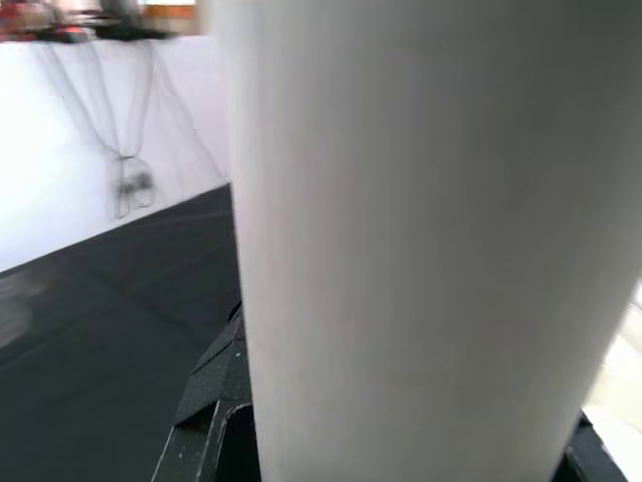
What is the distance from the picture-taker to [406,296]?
0.157 ft

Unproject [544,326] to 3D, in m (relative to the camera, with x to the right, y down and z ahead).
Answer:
(0.026, 0.011, 0.048)

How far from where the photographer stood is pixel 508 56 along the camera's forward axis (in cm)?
4.1

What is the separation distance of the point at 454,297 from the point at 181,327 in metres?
0.336

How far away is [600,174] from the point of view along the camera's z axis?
0.141 ft

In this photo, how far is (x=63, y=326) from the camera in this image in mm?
340

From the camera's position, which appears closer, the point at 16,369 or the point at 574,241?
the point at 574,241

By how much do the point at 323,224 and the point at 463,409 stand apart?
0.032 meters

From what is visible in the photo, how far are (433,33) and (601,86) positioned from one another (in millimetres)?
18

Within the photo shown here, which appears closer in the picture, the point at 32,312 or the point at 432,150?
the point at 432,150

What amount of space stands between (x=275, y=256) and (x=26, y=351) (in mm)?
357

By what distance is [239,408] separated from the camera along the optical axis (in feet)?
0.211

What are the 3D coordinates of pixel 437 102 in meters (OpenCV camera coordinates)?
(0.012, -0.014, 0.042)

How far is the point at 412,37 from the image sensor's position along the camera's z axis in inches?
1.60

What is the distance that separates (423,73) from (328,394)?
0.141 feet

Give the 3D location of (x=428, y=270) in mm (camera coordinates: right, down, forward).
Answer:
(12, 4, 46)

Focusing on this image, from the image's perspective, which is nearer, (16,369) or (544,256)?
(544,256)

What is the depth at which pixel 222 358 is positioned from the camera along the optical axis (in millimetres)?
71

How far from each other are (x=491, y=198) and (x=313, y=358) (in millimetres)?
31

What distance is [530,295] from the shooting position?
4.6 centimetres

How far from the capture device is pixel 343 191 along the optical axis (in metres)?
0.046
